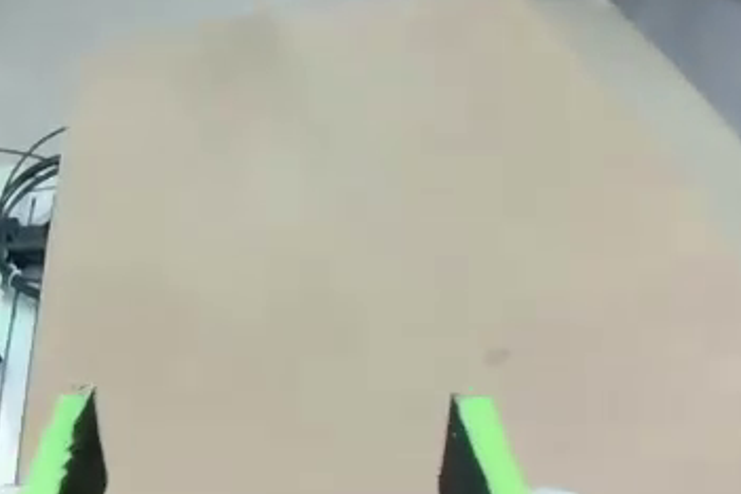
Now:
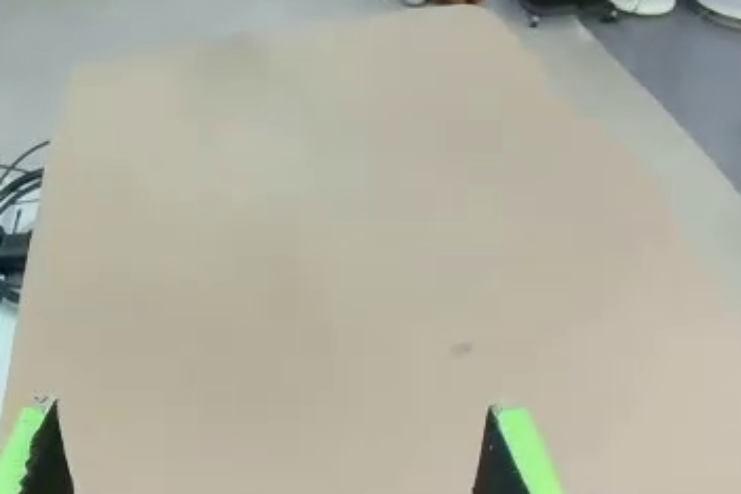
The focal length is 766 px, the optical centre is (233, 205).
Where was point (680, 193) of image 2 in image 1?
[701, 163]
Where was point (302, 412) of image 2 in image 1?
[338, 427]
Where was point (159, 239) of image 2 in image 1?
[183, 238]
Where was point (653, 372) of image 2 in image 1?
[695, 381]
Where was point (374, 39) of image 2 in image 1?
[399, 17]
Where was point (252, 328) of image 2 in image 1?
[283, 335]
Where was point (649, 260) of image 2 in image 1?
[689, 259]
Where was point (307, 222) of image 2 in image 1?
[337, 219]
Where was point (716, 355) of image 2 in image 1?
out of view
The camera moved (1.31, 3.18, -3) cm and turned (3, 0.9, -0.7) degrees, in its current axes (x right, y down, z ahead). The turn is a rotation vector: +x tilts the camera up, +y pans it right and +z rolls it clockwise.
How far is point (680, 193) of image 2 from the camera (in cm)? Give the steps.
Same point in image 1: (701, 163)
Lens distortion: too large to triangulate
Estimated depth: about 200.3 cm
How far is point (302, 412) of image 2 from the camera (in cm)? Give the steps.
Same point in image 1: (338, 427)
Lens distortion: too large to triangulate
Estimated depth: about 53.0 cm
